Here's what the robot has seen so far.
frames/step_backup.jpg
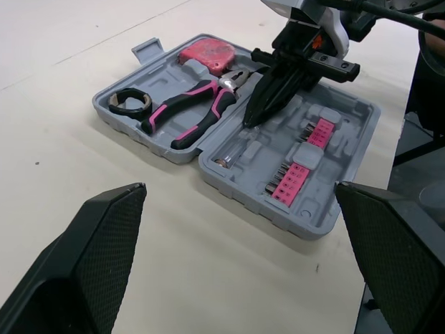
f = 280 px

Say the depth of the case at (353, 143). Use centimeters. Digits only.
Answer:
28.0
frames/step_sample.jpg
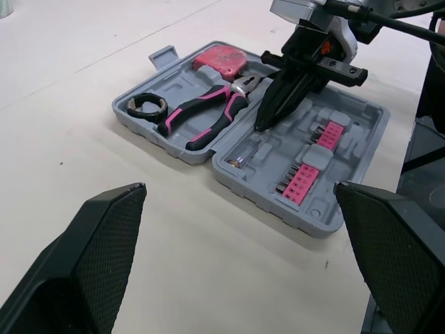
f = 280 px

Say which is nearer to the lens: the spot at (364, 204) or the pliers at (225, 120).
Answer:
spot at (364, 204)
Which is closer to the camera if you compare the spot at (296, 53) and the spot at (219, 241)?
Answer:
spot at (219, 241)
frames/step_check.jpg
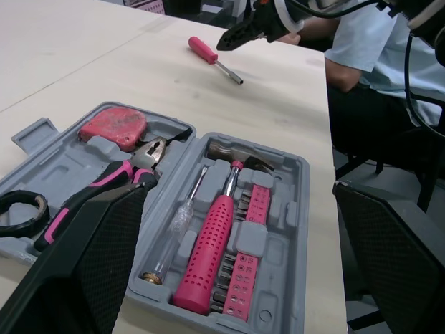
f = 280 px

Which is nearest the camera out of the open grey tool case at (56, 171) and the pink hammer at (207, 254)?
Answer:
pink hammer
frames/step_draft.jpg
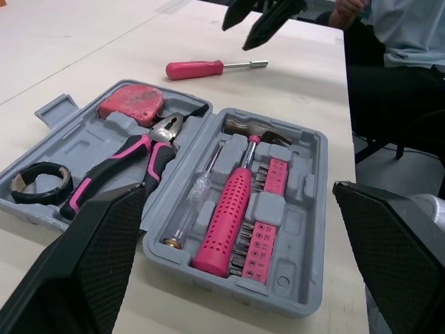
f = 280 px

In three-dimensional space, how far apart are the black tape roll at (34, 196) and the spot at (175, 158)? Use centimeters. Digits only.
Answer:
11.6
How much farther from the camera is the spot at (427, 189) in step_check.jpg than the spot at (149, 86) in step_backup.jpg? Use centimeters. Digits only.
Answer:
59.6
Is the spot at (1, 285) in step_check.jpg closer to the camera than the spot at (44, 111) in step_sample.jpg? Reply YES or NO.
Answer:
YES
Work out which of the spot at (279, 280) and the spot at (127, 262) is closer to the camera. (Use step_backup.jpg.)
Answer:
spot at (127, 262)
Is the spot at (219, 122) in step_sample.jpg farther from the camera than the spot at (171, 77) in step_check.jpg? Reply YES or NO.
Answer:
NO
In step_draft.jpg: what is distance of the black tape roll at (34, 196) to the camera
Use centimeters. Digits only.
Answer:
20.3
